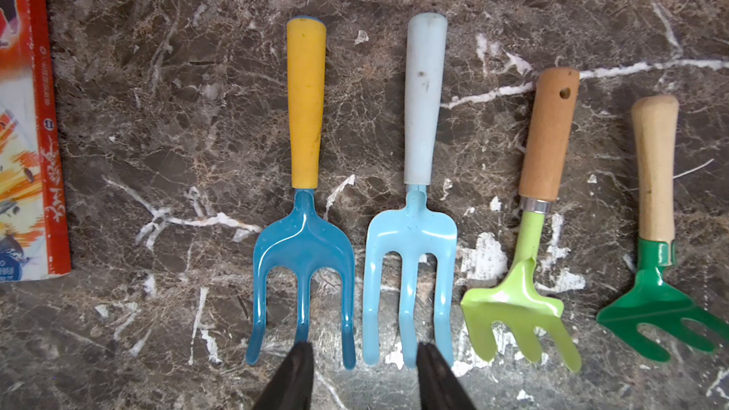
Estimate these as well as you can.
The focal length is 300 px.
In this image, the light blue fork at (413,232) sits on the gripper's right.
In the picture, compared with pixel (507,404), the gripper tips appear higher.
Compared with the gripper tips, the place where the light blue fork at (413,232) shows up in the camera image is higher.
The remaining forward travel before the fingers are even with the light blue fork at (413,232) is 109 mm.
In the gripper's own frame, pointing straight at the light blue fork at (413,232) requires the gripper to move down.
